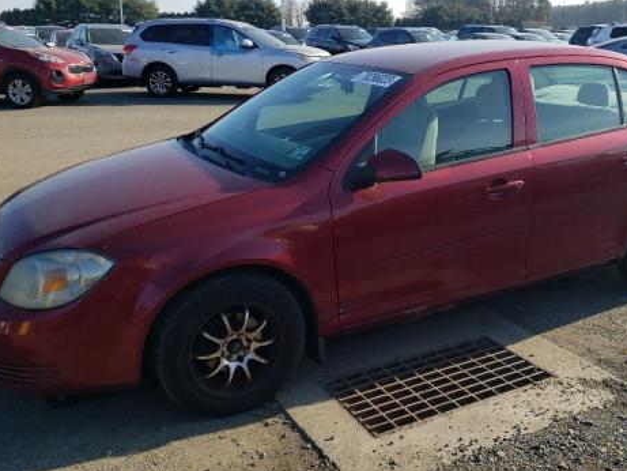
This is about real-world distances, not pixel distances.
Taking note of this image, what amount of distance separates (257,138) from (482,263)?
145 centimetres

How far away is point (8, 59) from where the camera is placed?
45.5 ft

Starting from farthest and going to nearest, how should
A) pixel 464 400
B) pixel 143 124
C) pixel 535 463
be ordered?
1. pixel 143 124
2. pixel 464 400
3. pixel 535 463

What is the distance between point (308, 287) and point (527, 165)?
1.46 m

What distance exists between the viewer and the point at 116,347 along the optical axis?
10.2ft

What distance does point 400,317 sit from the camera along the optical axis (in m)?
3.72

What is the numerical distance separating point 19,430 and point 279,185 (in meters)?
1.62

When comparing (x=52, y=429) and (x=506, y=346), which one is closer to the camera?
(x=52, y=429)

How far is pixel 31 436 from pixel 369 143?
2.07 m

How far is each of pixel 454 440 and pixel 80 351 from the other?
5.48 ft

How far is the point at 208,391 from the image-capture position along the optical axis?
10.8 ft

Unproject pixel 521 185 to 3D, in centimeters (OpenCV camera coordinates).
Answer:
(115, -27, 385)

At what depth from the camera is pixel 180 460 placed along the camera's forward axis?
10.0ft

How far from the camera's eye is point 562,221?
4.07 metres

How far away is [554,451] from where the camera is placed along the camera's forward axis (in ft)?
9.96

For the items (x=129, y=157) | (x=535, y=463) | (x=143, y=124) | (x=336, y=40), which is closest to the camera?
(x=535, y=463)

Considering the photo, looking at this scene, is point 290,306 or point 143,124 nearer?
point 290,306

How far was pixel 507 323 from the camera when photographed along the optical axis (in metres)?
4.32

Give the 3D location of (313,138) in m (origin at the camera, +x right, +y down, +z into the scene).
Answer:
(0.00, -0.51, 3.72)

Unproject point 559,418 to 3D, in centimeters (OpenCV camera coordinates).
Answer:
(115, 85, 328)

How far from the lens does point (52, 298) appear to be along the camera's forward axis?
3037mm

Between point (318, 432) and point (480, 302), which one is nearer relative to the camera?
point (318, 432)

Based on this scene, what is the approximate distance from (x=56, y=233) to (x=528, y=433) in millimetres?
2302
